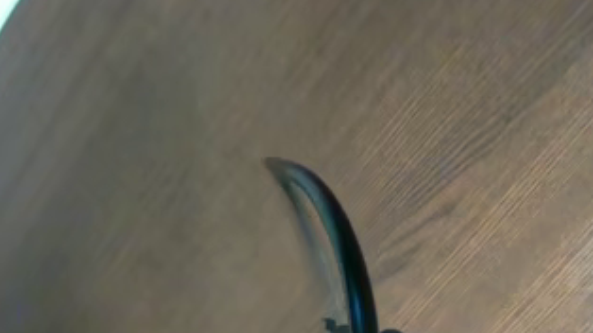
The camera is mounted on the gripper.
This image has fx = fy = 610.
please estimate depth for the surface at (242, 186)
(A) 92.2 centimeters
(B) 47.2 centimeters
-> B
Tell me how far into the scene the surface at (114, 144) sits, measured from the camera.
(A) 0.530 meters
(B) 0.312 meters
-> A
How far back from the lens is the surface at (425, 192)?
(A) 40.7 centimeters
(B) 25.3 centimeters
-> A
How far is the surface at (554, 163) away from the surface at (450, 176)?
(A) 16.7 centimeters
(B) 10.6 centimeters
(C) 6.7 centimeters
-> C
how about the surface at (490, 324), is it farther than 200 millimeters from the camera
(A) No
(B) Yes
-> B
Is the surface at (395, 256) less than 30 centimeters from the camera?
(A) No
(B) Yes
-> A
